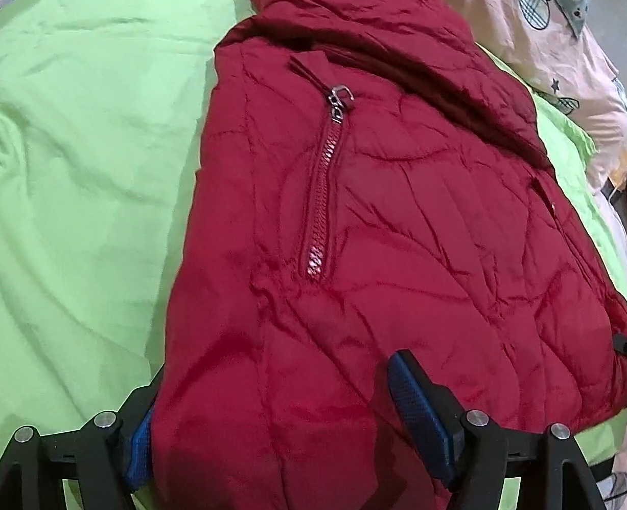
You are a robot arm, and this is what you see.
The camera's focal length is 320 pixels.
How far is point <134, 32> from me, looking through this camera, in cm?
20.8
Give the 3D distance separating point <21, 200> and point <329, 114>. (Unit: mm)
193
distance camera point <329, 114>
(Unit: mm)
185
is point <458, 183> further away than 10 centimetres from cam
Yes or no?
Yes
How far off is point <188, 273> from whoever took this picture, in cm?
10.7
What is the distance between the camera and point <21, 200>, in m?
0.119
